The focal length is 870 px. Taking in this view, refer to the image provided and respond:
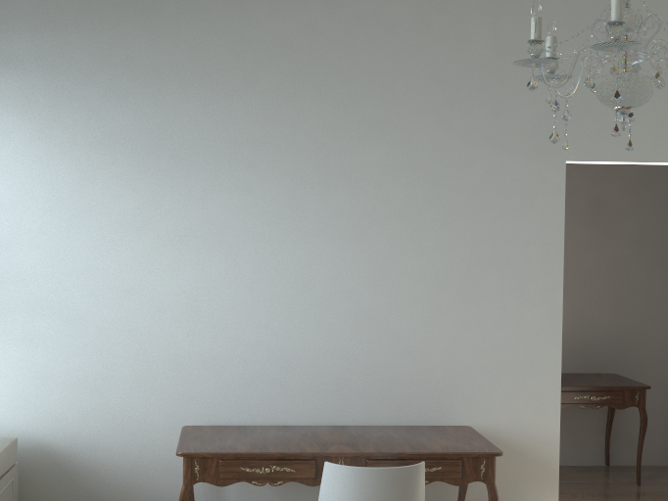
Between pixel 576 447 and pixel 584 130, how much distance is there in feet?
8.79

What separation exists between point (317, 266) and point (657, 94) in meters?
1.95

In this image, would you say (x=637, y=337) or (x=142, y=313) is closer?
(x=142, y=313)

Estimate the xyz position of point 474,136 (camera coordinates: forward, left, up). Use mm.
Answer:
(4474, -708, 577)

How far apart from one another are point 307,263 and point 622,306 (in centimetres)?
290

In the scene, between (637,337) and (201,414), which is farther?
(637,337)

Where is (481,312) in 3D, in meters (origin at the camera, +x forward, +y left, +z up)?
(4.49, -0.75, -0.32)

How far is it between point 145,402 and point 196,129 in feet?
4.57

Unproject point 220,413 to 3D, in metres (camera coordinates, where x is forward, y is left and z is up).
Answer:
(4.34, 0.57, -0.82)

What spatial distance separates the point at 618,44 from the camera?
2270 millimetres

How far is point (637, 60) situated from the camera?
2522 millimetres

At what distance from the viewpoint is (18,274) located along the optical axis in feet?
13.8

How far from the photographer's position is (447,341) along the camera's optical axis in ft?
14.7

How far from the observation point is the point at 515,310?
4.52 meters

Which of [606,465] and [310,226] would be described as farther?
[606,465]

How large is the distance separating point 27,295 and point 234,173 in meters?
1.19

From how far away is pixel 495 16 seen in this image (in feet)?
14.7

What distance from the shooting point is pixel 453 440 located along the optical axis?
4060mm

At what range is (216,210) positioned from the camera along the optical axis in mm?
4323

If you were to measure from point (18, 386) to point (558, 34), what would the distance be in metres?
3.25

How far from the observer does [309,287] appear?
4385 millimetres
